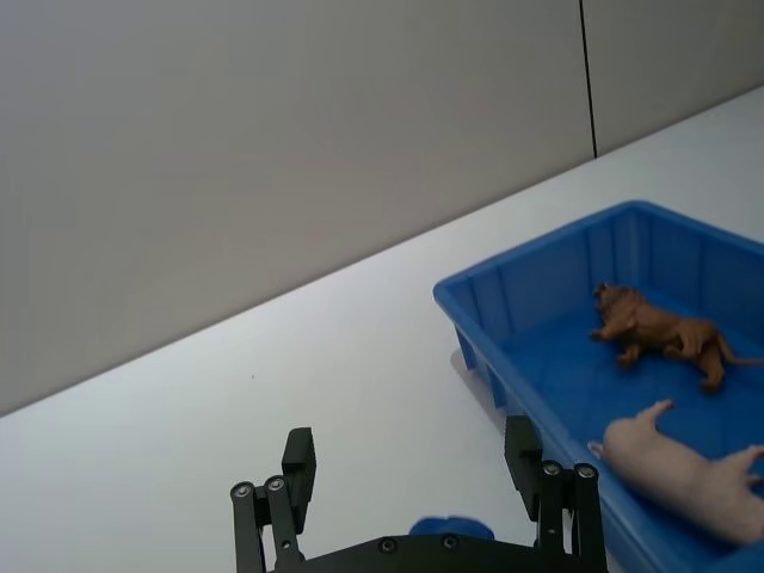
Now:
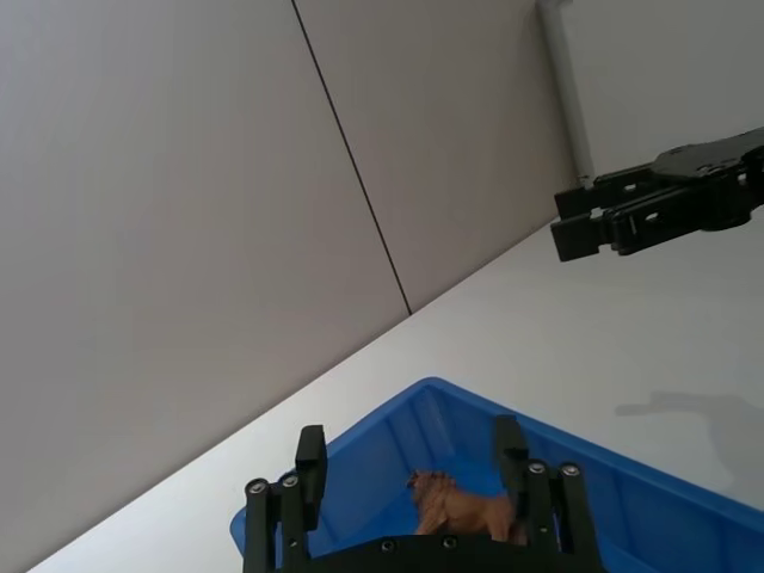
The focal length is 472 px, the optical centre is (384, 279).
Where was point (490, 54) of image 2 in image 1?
out of view
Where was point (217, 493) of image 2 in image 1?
[397, 282]
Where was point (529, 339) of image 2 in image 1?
[744, 194]
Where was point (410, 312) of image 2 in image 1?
[596, 154]
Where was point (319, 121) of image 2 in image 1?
out of view
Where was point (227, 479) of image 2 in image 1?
[405, 273]
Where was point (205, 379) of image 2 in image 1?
[391, 185]
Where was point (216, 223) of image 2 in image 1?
[422, 27]
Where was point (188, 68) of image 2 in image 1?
out of view
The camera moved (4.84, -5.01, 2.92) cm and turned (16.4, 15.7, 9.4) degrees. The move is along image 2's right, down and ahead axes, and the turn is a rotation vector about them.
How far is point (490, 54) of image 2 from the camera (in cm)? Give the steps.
In image 1: out of view, so can't triangulate
Depth ~ 72.1 cm
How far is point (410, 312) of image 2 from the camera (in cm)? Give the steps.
In image 1: (596, 154)
Lens distortion: small
Corrected for the turn = (596, 154) rotated by (-16.4, -15.7, -9.4) degrees = (439, 277)
Shift in y = 277 - 312 = -35 px
Pixels from centre = 277 - 279 = -2 px
Depth = (focal length * move down - pixels from centre * move ahead) / shift = (472 * (-5.01) - (-2) * 2.92) / (-35) = (-2364.72 - (-5.84)) / (-35) = -2358.88 / (-35) = 67.4 cm
